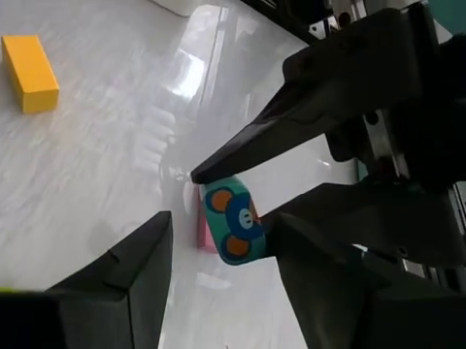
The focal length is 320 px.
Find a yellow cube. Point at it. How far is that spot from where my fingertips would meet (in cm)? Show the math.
Where the fingertips would meet: at (221, 229), depth ~ 10.9 cm
Yellow cube: at (33, 80), depth ~ 25.9 cm
Ahead = object depth - fingertip depth = 25.9 - 10.9 = 15.0 cm
Right of the fingertips ~ -14.1 cm
Down from the fingertips ~ -9.7 cm
Distance = sqrt(ahead**2 + right**2 + down**2) = sqrt(15.0**2 + (-14.1)**2 + (-9.7)**2) = 22.8 cm
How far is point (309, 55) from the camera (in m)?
0.133
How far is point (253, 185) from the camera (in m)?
0.368
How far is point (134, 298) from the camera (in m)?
0.063
